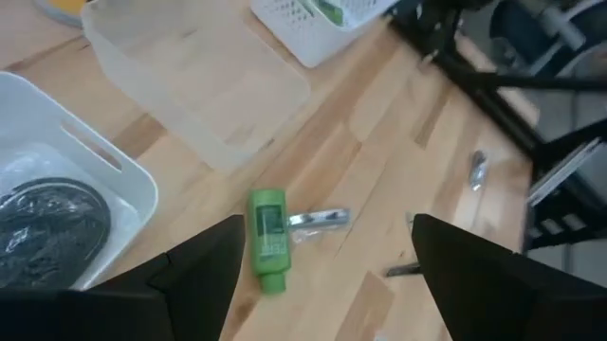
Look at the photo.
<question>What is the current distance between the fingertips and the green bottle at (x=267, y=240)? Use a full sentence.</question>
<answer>From the fingertips, the distance to the green bottle at (x=267, y=240) comes to 188mm.</answer>
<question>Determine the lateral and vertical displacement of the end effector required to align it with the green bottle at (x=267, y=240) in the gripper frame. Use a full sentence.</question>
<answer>The sideways and vertical offset from the gripper's axis to the green bottle at (x=267, y=240) is 46mm to the left and 101mm down.</answer>
